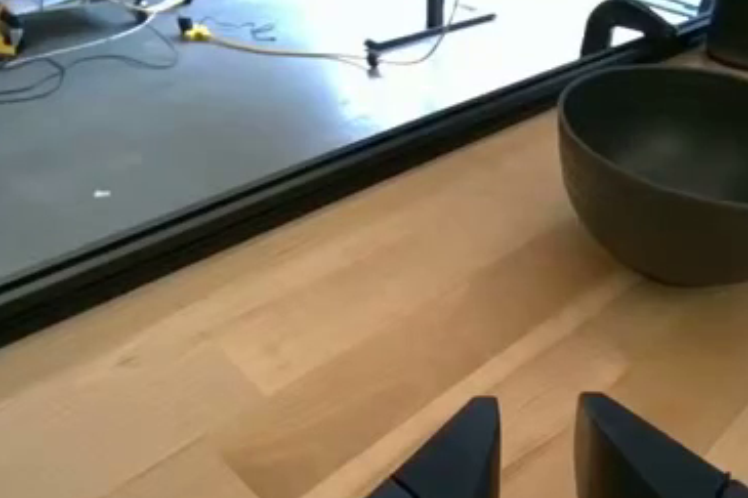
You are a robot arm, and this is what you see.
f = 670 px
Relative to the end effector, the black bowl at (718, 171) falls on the right.
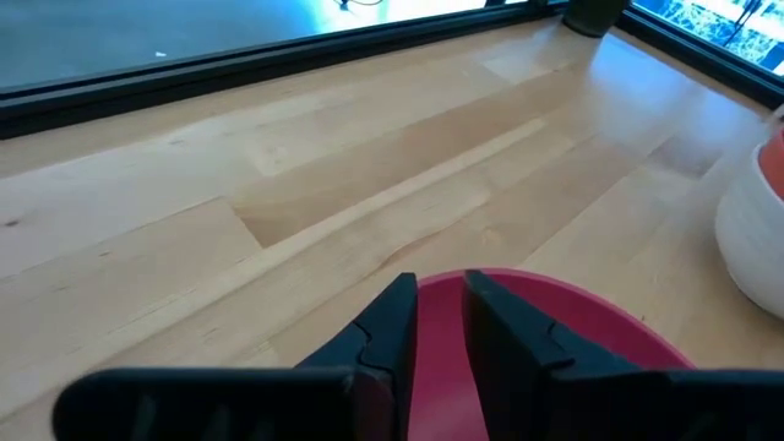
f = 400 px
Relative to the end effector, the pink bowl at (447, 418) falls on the right.
